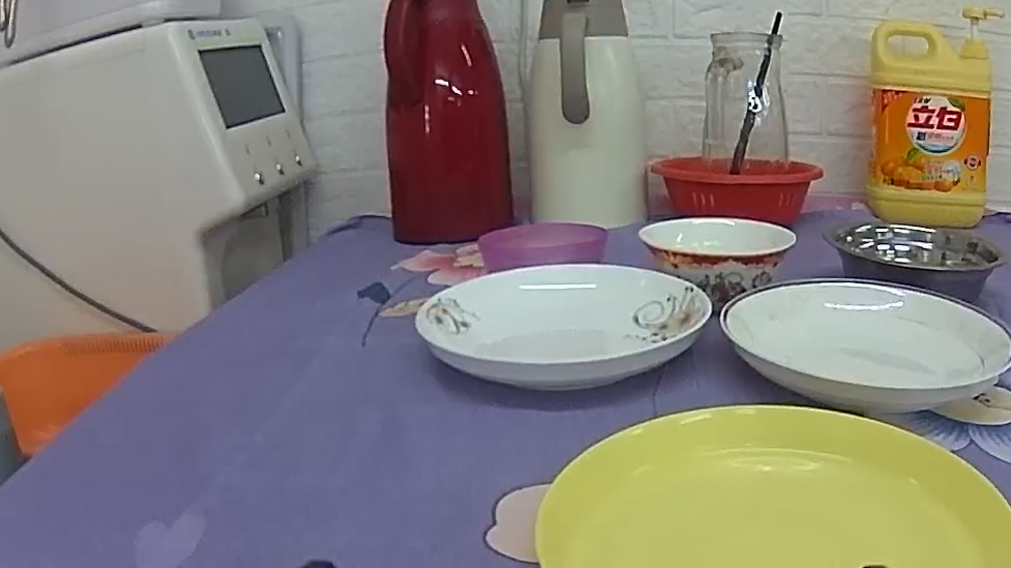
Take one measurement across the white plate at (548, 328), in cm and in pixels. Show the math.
True size ≈ 17.2 cm
Opposite edges: (417, 327), (701, 327)
Size in the image = 701 - 417 = 284 px
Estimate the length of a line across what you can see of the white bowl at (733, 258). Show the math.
True size ≈ 8.5 cm
Opposite edges: (655, 261), (780, 261)
Size in the image = 780 - 655 = 125 px
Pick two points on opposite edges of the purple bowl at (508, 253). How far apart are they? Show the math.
True size ≈ 9.2 cm
Opposite edges: (481, 250), (605, 239)
Size in the image = √((605 - 481)² + (250 - 239)²) = 124 px
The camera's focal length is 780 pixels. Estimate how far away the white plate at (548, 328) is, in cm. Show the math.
Depth = focal length × true size / size in the image = 780 × 17.2 / 284 = 47.2 cm
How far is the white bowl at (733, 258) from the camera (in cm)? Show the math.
Depth = focal length × true size / size in the image = 780 × 8.5 / 125 = 53.0 cm
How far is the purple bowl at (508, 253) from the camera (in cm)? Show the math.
Depth = focal length × true size / size in the image = 780 × 9.2 / 124 = 57.9 cm
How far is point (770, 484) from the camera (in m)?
0.329
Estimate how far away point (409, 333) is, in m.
0.514
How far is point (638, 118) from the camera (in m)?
0.783
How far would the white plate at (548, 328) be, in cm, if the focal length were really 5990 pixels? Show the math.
Depth = focal length × true size / size in the image = 5990 × 17.2 / 284 = 362.8 cm
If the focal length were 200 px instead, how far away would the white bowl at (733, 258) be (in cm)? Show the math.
Depth = focal length × true size / size in the image = 200 × 8.5 / 125 = 13.6 cm
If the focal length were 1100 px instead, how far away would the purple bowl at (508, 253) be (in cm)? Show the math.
Depth = focal length × true size / size in the image = 1100 × 9.2 / 124 = 81.6 cm
